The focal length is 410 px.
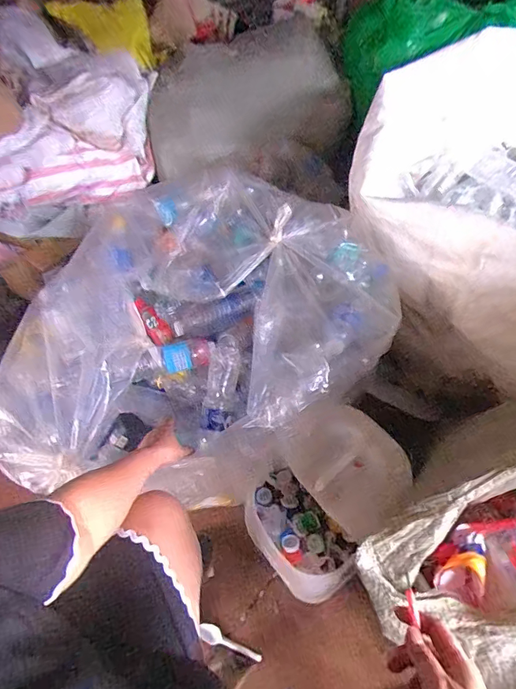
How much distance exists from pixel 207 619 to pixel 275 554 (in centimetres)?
34.1

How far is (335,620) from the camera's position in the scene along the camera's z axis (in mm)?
886

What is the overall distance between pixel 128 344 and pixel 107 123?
0.896 metres

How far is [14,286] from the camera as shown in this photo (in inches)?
54.68

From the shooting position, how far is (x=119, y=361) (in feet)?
2.659

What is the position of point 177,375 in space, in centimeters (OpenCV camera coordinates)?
(-17.4, 6.7, 89.6)

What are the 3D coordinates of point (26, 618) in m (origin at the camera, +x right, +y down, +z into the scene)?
(-0.154, 0.182, 0.275)

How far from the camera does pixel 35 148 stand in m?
1.216

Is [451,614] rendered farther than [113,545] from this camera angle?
No

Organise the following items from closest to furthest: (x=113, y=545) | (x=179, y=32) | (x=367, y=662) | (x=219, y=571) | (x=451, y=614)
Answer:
(x=451, y=614), (x=113, y=545), (x=367, y=662), (x=219, y=571), (x=179, y=32)

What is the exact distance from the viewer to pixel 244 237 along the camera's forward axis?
93.4 cm

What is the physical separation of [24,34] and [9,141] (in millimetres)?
507

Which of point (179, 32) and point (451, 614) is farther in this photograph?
point (179, 32)

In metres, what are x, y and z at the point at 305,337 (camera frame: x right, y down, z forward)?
(0.089, -0.013, 0.769)

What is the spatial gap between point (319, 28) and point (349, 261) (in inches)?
56.43

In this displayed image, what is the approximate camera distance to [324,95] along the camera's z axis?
140.5 centimetres

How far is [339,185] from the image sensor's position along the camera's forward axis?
1.411 meters

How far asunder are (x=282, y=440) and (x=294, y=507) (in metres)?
0.164

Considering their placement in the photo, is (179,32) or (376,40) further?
(179,32)

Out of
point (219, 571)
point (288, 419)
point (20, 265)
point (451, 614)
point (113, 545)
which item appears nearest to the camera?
point (451, 614)

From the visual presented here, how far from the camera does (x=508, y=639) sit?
1.407ft

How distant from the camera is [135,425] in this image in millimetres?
830

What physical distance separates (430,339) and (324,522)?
56.1 centimetres
